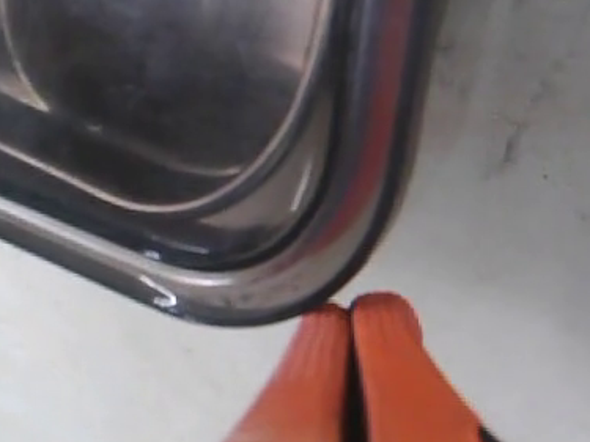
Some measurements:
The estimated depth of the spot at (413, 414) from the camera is 85 millimeters.
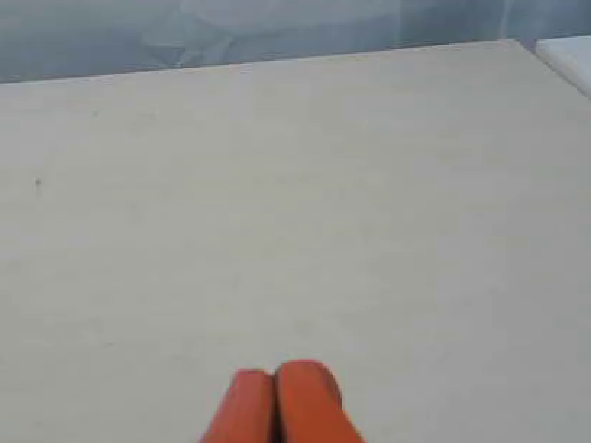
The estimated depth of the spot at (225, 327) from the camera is 390 millimeters.
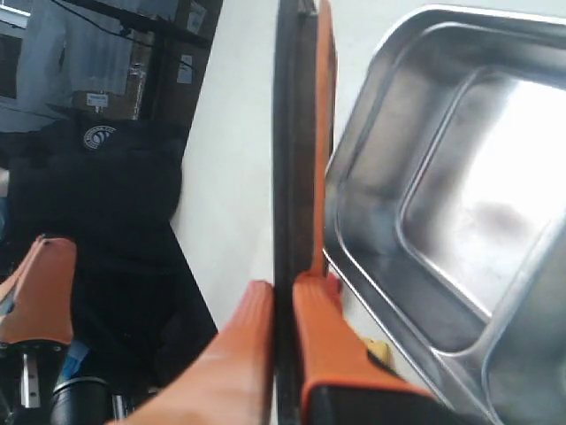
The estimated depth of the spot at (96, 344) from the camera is 866 millimeters.
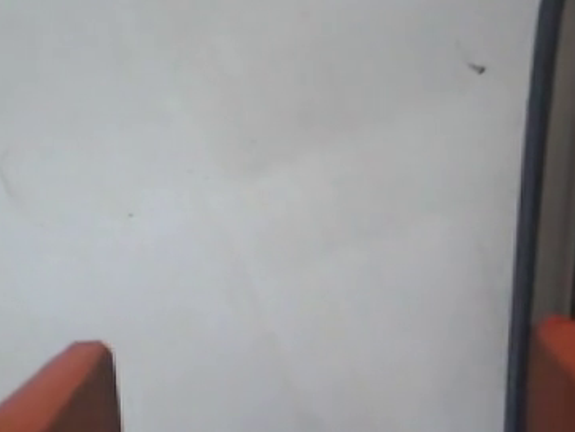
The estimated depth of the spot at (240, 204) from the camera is 186 millimeters.
